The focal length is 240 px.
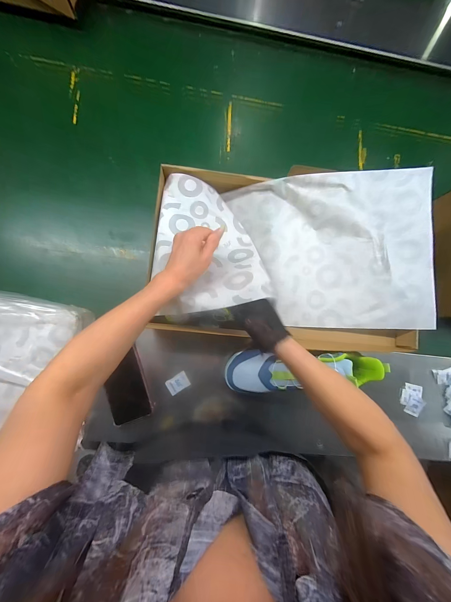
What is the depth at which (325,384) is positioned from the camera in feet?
1.053

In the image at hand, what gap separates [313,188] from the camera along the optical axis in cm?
44.2

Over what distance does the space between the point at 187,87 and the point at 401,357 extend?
918 mm

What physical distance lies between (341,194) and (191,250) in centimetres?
31.0

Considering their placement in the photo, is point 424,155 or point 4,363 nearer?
point 4,363

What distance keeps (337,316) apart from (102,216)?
1.815 feet

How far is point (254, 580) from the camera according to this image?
14.6 cm

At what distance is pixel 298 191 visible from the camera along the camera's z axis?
445 millimetres

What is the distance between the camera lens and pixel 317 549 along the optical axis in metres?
0.166

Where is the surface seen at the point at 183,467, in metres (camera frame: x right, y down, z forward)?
(-0.041, 0.162, 0.229)

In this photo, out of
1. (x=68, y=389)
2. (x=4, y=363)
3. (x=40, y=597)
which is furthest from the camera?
(x=4, y=363)

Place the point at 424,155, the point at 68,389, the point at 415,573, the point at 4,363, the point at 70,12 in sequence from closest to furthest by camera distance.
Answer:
the point at 415,573, the point at 68,389, the point at 4,363, the point at 70,12, the point at 424,155

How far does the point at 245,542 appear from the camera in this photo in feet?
0.541

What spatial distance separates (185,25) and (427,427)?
121.4 centimetres

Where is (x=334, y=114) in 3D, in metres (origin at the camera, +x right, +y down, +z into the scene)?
(0.309, -0.529, 0.668)

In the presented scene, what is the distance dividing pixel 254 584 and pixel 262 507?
0.055 meters

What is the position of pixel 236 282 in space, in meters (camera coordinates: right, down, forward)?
(0.018, -0.030, 0.372)

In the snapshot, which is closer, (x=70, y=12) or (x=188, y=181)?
(x=188, y=181)

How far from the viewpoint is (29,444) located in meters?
0.202

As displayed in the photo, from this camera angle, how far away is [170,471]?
0.733ft

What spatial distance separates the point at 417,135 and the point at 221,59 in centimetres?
58.3

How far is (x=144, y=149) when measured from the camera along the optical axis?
595mm

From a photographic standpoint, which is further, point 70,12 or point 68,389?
point 70,12
